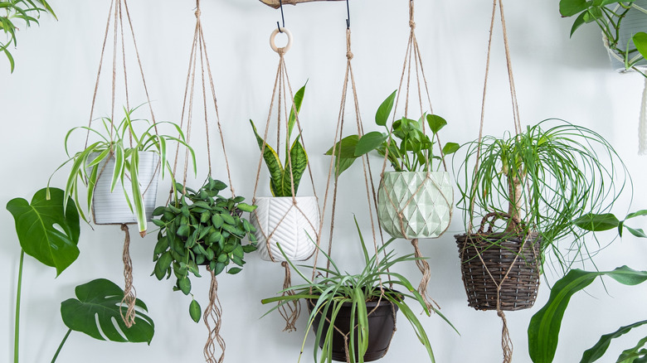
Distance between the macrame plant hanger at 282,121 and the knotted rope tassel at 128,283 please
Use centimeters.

51

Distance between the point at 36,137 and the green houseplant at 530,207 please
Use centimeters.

116

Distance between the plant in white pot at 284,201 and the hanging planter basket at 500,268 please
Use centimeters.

48

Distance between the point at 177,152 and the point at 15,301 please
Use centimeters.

53

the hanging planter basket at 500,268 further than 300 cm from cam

Nope.

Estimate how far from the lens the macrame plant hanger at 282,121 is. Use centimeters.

170

